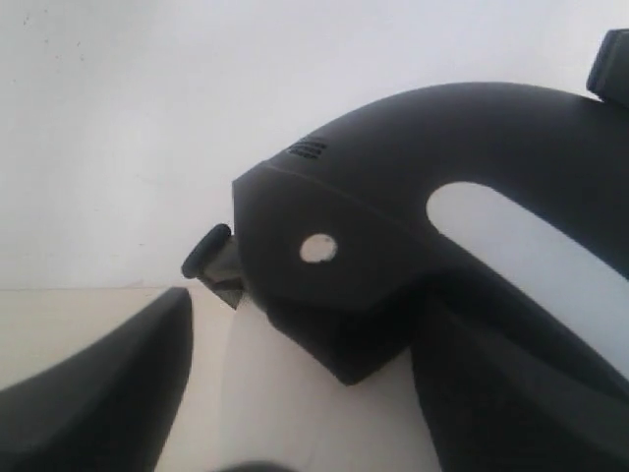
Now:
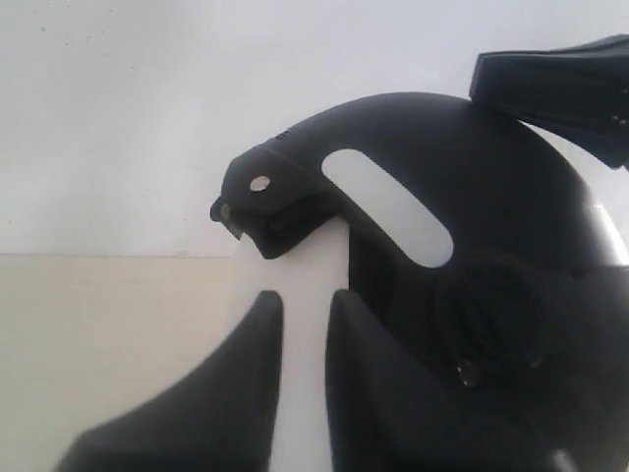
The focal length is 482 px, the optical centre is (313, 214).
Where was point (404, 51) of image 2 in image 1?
[389, 40]
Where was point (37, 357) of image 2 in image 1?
out of view
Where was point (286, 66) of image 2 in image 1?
[257, 51]
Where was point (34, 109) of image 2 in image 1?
out of view
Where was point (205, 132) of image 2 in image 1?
[160, 128]
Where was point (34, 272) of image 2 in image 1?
out of view
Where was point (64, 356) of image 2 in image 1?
out of view
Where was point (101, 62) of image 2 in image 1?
[25, 38]
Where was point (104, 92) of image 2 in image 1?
[30, 77]
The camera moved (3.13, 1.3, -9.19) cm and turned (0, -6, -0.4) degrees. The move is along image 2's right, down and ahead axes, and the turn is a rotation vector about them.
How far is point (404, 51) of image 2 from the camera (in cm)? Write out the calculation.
Same point in image 1: (389, 40)
Lens distortion: small
Corrected for the turn = (389, 40) rotated by (0, 6, 0.4) degrees = (443, 37)
Disparity in x = 443 - 404 = 39 px
Pixels from centre = 443 - 313 = 130 px
Depth = (focal length * move right - pixels from centre * move ahead) / disparity = (482 * 3.13 - 130 * (-9.19)) / 39 = (1508.66 - (-1194.7)) / 39 = 2703.36 / 39 = 69.3 cm
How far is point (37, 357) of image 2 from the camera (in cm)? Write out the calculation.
Same point in image 1: out of view, so can't triangulate
Depth by eye ≈ 49.7 cm
